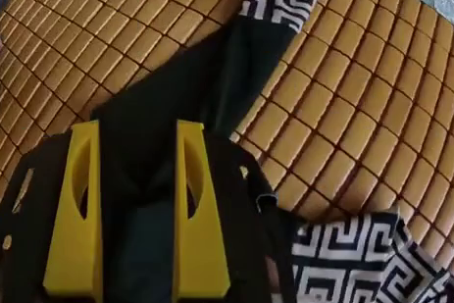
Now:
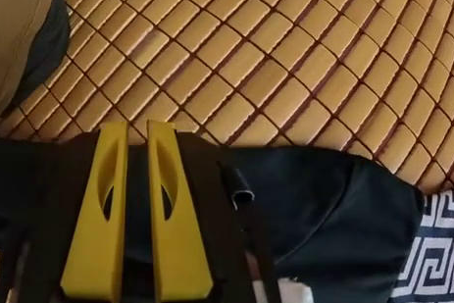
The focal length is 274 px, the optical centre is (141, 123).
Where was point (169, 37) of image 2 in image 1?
[62, 102]
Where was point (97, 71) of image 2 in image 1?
[16, 132]
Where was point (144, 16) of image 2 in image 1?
[46, 84]
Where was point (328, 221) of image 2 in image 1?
hidden
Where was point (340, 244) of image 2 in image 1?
hidden
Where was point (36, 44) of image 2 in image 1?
out of view
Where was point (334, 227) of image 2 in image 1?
hidden
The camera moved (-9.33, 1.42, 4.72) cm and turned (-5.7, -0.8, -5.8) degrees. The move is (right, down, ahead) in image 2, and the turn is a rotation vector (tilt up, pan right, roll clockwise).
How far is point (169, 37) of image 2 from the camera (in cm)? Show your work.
Same point in image 1: (62, 102)
Lens distortion: small
Without the rotation = (62, 102) rotated by (5.7, 0.8, 5.8) degrees = (69, 67)
Parallax in x = 69 − 169 = -100 px
Pixels from centre = 69 − 141 = -72 px
Depth = (focal length × move right − pixels from centre × move ahead) ÷ parallax = (274 × (-9.33) − (-72) × 4.72) ÷ (-100) = (-2556.42 − (-339.84)) ÷ (-100) = -2216.58 ÷ (-100) = 22.2 cm
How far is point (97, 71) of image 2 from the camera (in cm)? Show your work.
Same point in image 1: (16, 132)
Lens distortion: too large to triangulate
Depth ≈ 23.3 cm
